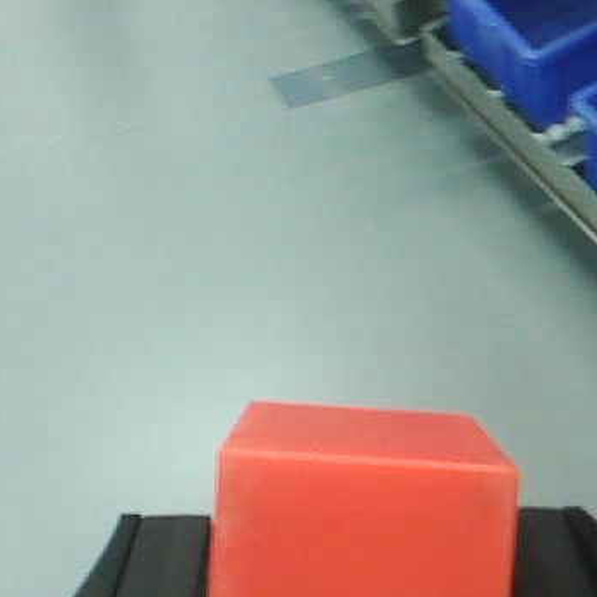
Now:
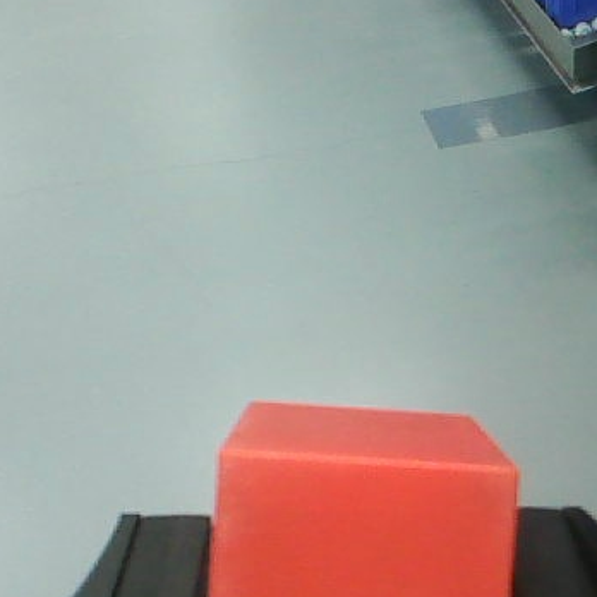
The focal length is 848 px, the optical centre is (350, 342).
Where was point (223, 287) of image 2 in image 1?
[100, 256]
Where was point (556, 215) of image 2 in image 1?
[401, 157]
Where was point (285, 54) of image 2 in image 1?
[132, 37]
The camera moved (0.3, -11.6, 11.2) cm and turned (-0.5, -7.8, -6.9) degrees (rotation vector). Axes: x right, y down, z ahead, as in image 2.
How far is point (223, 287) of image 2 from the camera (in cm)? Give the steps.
Match in image 1: (100, 256)
Lens distortion: small
Corrected for the turn = (100, 256) rotated by (0.5, 7.8, 6.9) degrees = (233, 229)
Shift in y = 229 - 287 = -58 px
Pixels from centre = 229 - 342 = -113 px
Depth = (focal length * move down - pixels from centre * move ahead) / shift = (848 * (-11.6) - (-113) * 11.2) / (-58) = (-9836.8 - (-1265.6)) / (-58) = -8571.2 / (-58) = 147.8 cm
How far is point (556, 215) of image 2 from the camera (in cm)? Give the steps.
Match in image 1: (401, 157)
Lens distortion: small
Corrected for the turn = (401, 157) rotated by (0.5, 7.8, 6.9) degrees = (541, 160)
Shift in y = 160 - 215 = -55 px
Pixels from centre = 160 - 342 = -182 px
Depth = (focal length * move down - pixels from centre * move ahead) / shift = (848 * (-11.6) - (-182) * 11.2) / (-55) = (-9836.8 - (-2038.4)) / (-55) = -7798.4 / (-55) = 141.8 cm
